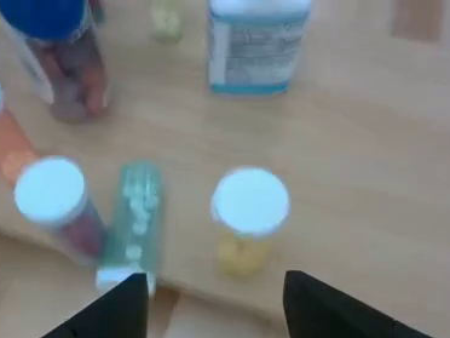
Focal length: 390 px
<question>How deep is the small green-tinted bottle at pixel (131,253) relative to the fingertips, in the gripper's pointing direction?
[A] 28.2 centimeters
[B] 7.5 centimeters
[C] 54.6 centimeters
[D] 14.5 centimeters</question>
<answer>B</answer>
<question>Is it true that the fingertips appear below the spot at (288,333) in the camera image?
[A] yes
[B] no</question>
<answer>B</answer>
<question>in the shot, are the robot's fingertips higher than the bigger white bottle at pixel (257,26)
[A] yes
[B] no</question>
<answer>B</answer>
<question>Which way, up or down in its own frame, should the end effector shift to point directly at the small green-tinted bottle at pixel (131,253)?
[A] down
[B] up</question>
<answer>A</answer>
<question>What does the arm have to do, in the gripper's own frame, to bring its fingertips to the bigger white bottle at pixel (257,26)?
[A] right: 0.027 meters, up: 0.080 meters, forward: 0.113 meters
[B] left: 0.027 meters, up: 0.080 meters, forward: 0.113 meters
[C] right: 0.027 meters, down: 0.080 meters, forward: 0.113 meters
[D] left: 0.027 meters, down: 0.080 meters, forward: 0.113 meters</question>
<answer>A</answer>
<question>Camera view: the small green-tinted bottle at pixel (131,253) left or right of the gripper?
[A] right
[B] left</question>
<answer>B</answer>
